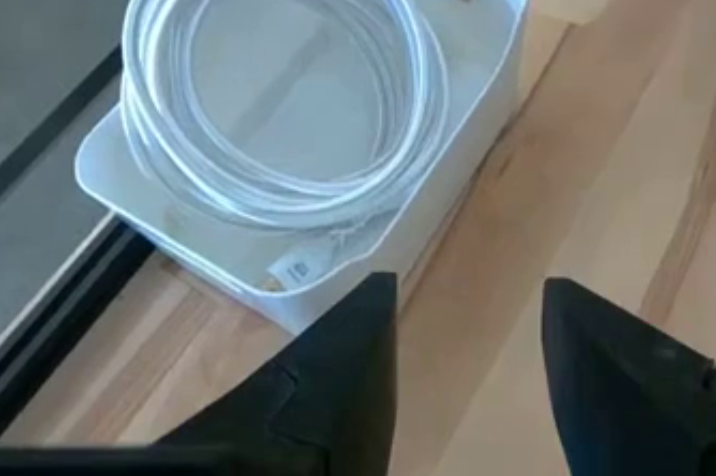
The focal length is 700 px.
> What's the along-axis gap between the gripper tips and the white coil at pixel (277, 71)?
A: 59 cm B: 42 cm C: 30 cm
C
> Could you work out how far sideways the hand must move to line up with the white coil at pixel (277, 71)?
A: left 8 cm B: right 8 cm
A
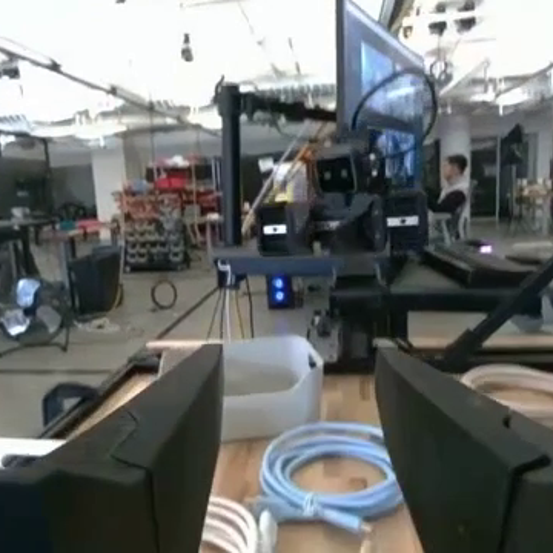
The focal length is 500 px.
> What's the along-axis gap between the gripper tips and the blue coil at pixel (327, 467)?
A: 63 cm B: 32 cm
B
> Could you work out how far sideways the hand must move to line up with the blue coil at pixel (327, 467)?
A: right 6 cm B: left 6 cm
A
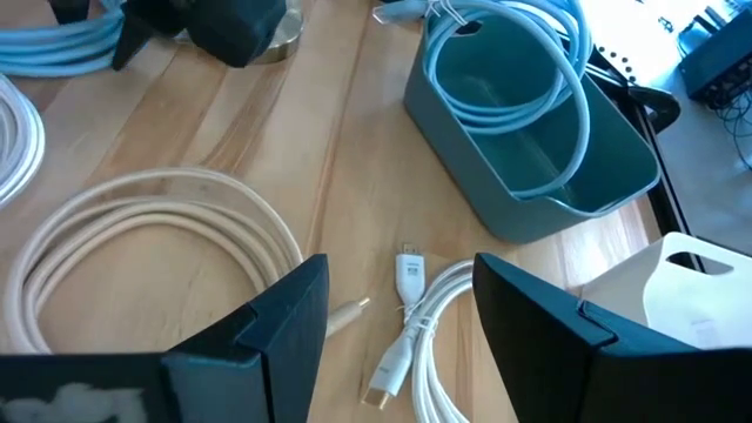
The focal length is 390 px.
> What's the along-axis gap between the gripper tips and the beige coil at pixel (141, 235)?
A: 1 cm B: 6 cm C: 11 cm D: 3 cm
C
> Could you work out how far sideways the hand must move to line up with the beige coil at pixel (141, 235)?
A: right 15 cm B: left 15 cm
B
